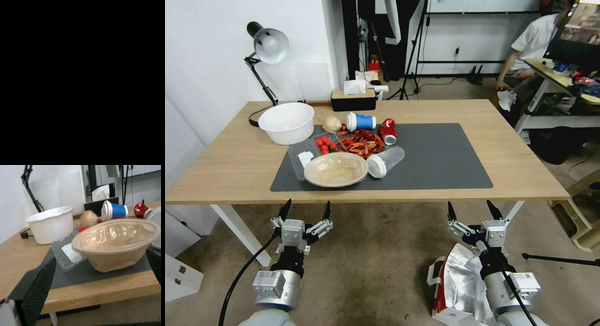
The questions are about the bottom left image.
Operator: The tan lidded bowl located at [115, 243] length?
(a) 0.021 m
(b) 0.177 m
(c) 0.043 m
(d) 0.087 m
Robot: b
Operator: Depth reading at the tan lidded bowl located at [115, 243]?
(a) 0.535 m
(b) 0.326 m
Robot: b
